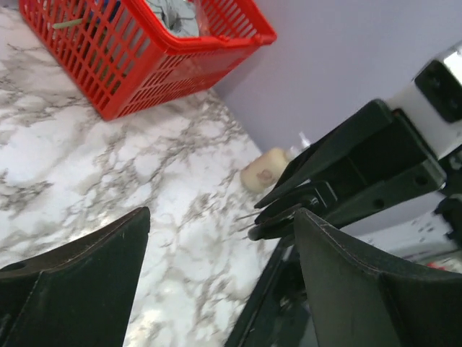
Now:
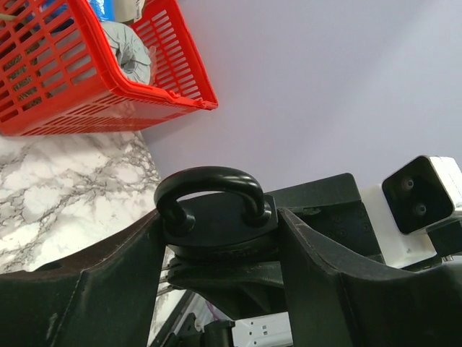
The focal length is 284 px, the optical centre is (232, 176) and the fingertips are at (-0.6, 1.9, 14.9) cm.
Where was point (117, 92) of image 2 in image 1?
[171, 53]
